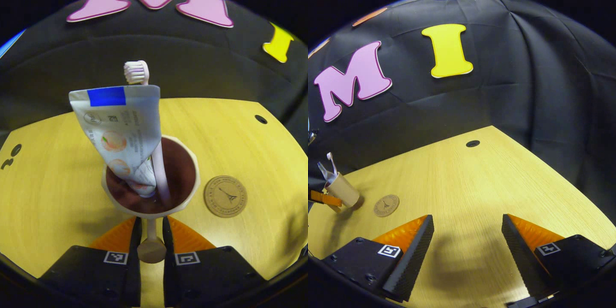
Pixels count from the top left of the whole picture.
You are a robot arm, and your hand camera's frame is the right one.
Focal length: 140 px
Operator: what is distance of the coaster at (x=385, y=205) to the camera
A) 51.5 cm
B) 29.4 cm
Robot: B
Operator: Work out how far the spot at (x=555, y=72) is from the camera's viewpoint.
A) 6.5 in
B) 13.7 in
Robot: B
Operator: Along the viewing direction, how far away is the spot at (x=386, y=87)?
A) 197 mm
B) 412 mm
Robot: B
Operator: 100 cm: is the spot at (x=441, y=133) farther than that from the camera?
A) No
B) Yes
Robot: A
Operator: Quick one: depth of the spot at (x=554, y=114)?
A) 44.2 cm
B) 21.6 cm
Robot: A
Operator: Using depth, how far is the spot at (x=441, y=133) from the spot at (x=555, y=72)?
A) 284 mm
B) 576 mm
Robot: B
